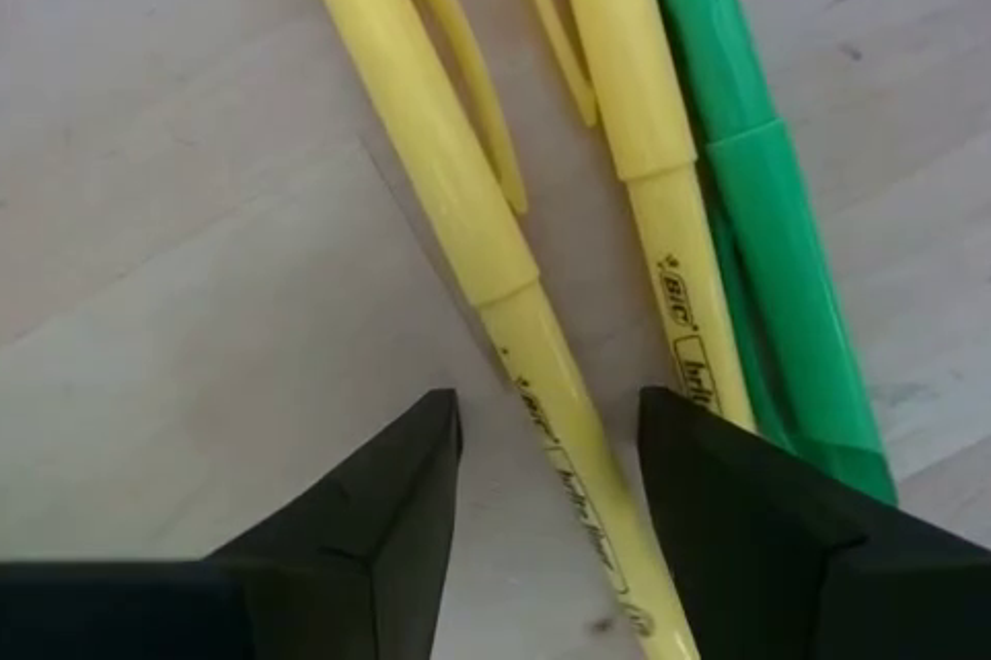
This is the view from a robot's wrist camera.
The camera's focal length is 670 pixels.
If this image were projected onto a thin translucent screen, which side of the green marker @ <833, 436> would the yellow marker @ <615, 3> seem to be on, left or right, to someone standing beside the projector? Left
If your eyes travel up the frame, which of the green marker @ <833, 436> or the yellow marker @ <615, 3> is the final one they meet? The yellow marker
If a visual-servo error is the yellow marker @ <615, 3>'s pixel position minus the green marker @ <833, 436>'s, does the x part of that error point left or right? Left
